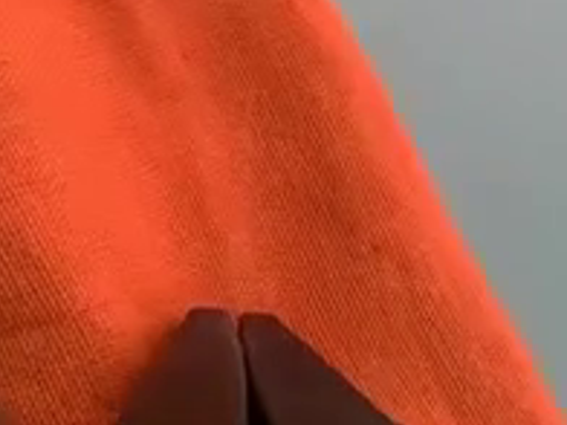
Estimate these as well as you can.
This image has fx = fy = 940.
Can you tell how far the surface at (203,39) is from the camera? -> About 13.5 cm
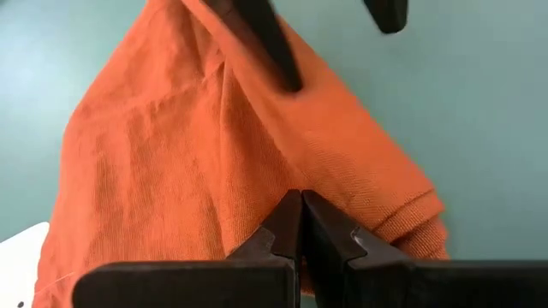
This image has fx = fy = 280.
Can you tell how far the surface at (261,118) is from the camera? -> About 12.0 cm
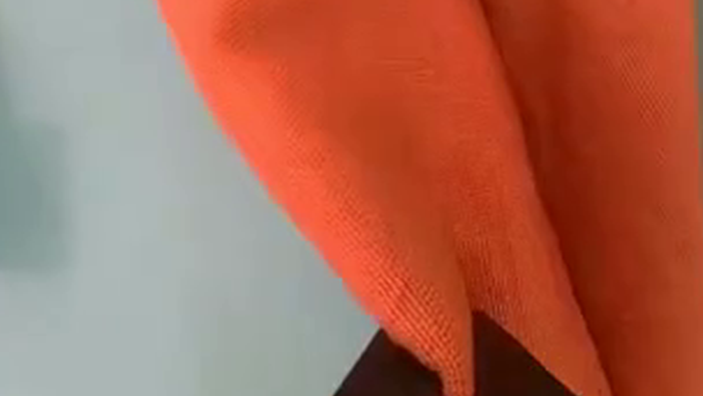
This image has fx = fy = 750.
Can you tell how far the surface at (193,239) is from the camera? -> About 20.1 cm
